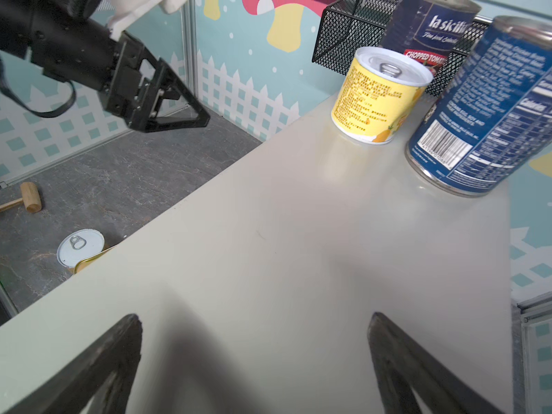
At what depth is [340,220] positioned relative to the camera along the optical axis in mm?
181

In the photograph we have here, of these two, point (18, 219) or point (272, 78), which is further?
point (272, 78)

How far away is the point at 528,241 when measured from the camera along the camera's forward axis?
57.4 centimetres

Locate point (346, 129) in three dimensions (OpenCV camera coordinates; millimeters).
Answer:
(75, -79, 256)

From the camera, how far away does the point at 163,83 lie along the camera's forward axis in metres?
0.207

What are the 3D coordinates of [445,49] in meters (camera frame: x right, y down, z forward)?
(0.178, -0.156, 0.256)

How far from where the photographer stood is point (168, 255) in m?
0.134

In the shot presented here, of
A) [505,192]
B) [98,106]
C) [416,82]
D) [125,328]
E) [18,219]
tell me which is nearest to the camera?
[125,328]

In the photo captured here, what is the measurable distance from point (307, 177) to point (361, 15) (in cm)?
46.7

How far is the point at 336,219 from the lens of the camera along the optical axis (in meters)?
0.181

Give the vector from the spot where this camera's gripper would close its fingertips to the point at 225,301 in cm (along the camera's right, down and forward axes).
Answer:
(-1.8, 0.1, 3.1)

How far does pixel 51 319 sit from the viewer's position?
4.05 inches

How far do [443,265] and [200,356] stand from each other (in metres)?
0.171

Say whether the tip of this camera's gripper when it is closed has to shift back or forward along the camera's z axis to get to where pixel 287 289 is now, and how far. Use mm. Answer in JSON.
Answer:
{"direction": "forward", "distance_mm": 44}

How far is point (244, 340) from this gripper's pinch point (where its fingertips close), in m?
0.028

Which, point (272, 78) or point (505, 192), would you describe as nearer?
point (505, 192)

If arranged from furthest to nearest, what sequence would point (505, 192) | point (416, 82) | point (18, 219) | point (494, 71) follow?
point (18, 219), point (505, 192), point (416, 82), point (494, 71)

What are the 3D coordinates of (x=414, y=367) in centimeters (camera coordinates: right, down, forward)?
(4.1, 4.4, 7.5)

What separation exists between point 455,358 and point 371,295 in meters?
0.049

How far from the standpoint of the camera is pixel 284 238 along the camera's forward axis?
0.160 m

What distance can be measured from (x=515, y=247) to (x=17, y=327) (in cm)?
83.3

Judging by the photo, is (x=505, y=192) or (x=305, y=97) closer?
(x=505, y=192)

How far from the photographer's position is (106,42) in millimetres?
198

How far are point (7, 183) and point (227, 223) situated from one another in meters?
0.753

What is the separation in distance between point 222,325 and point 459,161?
226 millimetres

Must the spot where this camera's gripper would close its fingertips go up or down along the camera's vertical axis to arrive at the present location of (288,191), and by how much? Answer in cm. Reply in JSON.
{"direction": "up", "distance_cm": 5.9}

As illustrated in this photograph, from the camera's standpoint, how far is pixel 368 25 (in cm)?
36.2
